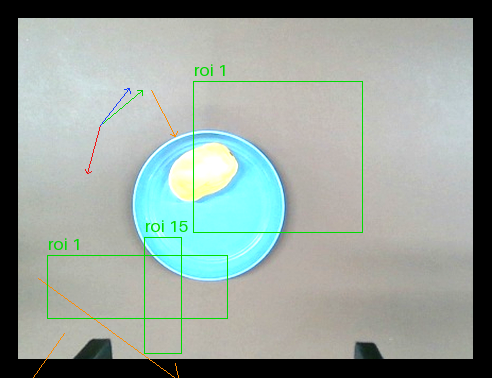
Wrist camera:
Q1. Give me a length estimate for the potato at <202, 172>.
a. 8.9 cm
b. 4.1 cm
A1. a

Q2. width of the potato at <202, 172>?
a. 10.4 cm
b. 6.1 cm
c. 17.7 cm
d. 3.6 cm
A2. b

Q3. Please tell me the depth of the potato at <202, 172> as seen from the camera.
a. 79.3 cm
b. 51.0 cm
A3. b

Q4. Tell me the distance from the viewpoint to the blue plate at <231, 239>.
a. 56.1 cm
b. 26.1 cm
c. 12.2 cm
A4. a

